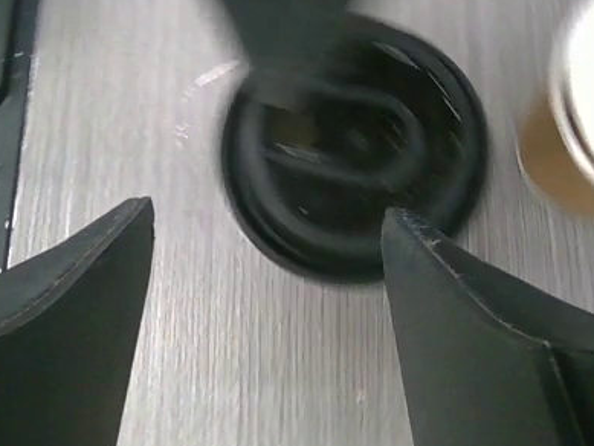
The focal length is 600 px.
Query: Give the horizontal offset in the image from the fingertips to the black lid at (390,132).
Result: 38 millimeters right
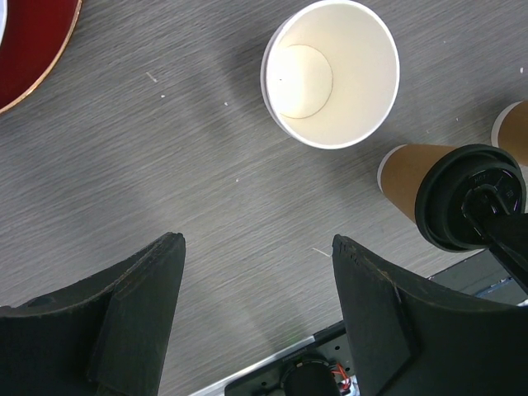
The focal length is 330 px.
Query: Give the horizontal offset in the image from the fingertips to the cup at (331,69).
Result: 63 millimeters right
